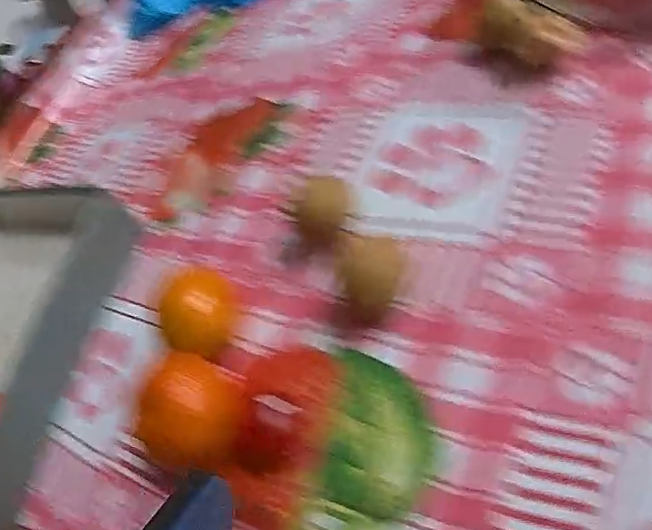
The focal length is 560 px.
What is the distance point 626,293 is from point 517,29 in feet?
0.413

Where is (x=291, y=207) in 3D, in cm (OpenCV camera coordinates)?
(-1.3, -2.2, 21.0)

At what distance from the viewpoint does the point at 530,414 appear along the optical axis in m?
0.146

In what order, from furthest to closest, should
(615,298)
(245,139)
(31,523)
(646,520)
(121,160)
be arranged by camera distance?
(121,160)
(245,139)
(31,523)
(615,298)
(646,520)

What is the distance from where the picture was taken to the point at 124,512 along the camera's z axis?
0.639ft

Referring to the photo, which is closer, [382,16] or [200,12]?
[382,16]

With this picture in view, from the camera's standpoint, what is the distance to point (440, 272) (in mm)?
187

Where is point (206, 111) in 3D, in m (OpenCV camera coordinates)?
(-0.075, -0.092, 0.327)

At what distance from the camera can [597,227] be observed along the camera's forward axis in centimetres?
16.8

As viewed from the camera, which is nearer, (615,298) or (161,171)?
(615,298)

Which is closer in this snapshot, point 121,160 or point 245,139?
point 245,139

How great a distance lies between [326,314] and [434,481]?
0.073m

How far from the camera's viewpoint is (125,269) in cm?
27.3

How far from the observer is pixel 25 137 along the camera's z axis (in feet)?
1.376

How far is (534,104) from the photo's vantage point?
8.36 inches

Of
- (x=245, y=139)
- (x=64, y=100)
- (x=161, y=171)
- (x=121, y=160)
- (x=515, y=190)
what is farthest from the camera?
(x=64, y=100)

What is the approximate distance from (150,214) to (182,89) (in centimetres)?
11.6

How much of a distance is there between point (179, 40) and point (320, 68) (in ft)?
0.633

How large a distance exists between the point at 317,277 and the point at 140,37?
0.380 metres

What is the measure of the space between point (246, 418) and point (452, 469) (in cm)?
6.5

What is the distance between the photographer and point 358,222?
217 mm

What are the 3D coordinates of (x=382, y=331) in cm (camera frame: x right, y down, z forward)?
(1.9, 2.2, 18.4)

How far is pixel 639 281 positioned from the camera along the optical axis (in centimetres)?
15.1
